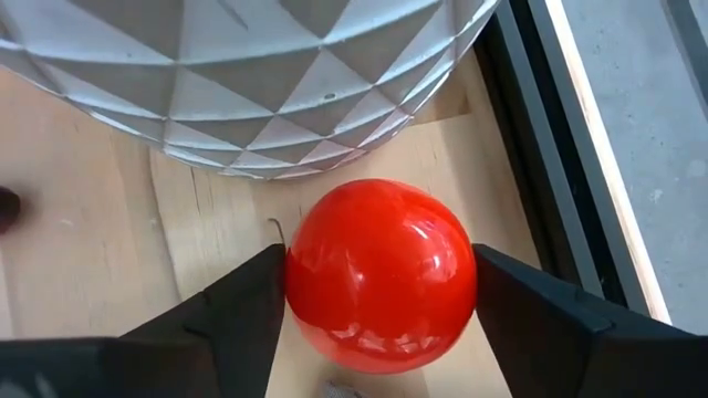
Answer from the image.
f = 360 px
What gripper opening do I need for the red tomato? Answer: 0.049 m
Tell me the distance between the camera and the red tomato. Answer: 0.085 m
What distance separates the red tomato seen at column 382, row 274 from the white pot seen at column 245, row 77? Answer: 0.054 m
